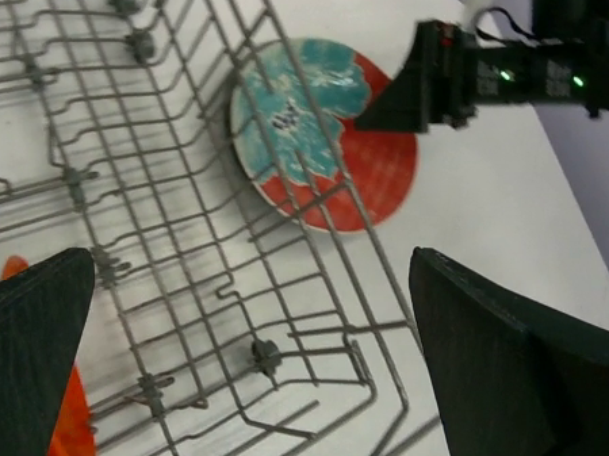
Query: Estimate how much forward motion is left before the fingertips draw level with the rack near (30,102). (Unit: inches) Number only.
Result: 11
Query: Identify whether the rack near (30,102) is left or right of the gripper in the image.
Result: left
